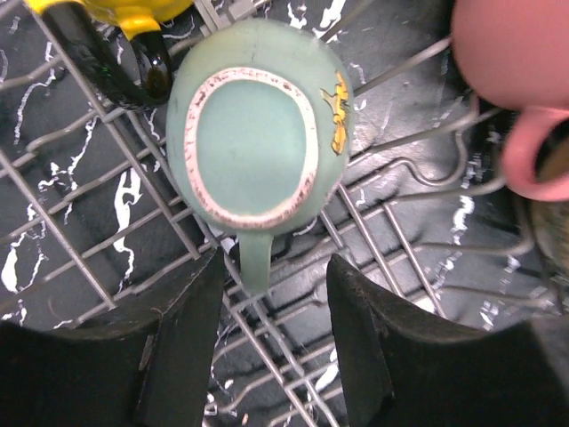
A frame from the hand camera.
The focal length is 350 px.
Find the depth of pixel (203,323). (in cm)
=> The depth is 11.6 cm.
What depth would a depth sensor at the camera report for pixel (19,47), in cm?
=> Approximately 17.2 cm.
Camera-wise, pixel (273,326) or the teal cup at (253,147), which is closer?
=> The teal cup at (253,147) is closer.
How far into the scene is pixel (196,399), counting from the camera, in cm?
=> The camera is 10.8 cm from pixel (196,399).
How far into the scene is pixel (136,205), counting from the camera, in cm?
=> Approximately 18.9 cm.
